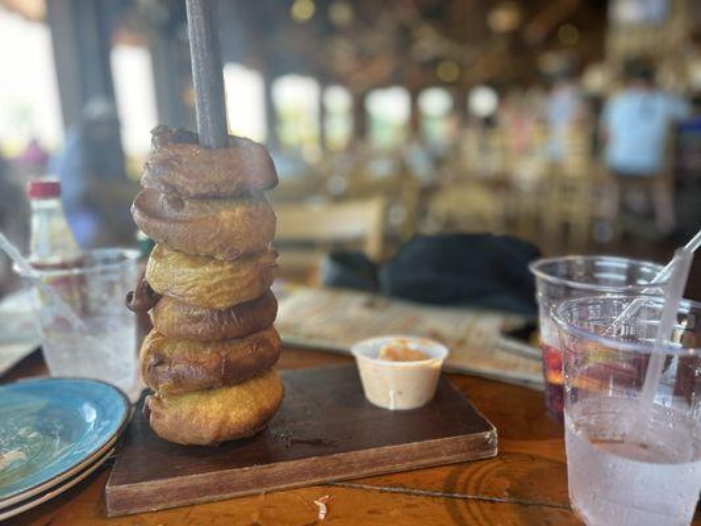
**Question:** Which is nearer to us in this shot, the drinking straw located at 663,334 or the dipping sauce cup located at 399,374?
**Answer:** The drinking straw is the nearer one.

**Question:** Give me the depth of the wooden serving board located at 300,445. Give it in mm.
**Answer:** 529 mm, roughly.

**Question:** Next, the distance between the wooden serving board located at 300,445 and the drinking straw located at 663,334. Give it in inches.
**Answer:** ~9.8 in

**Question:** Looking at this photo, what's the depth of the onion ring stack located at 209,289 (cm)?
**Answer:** Somewhere near 50.1 cm.

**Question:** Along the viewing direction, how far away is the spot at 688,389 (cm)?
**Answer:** I'd say 46.1 cm.

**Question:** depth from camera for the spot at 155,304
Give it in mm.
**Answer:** Around 528 mm.

